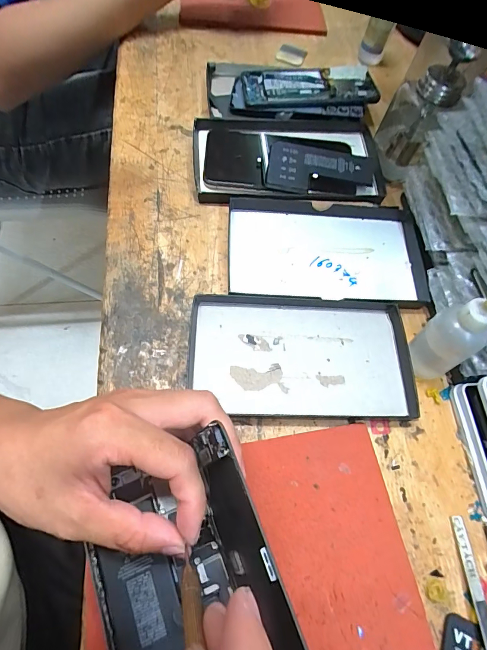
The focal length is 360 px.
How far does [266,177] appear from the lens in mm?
345

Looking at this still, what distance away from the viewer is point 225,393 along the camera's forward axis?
0.907 ft

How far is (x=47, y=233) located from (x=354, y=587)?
1174 mm

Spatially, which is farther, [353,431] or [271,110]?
[271,110]

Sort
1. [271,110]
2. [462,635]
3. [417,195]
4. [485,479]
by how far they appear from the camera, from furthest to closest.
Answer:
[271,110], [417,195], [485,479], [462,635]

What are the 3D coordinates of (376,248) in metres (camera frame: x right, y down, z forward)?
(0.127, -0.073, 0.341)

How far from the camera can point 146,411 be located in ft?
0.677

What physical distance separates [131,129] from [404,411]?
0.375m

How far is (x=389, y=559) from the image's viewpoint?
23.8cm

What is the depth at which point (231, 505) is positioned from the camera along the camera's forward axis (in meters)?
0.219

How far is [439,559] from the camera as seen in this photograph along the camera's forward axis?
245 mm

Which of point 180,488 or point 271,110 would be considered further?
point 271,110

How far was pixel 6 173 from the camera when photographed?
0.567 metres

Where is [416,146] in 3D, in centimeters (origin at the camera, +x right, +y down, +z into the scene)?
(16.0, -16.6, 33.4)

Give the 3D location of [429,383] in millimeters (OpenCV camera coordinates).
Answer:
(151, 48, 293)

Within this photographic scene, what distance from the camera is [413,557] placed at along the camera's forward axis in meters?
0.244

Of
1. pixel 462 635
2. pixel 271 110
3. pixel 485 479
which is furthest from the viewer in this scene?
pixel 271 110

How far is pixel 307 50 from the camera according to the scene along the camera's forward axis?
0.416 metres

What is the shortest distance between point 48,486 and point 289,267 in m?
0.243

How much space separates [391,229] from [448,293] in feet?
0.295

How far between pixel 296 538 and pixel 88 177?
0.587 m

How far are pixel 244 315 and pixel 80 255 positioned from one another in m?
0.994
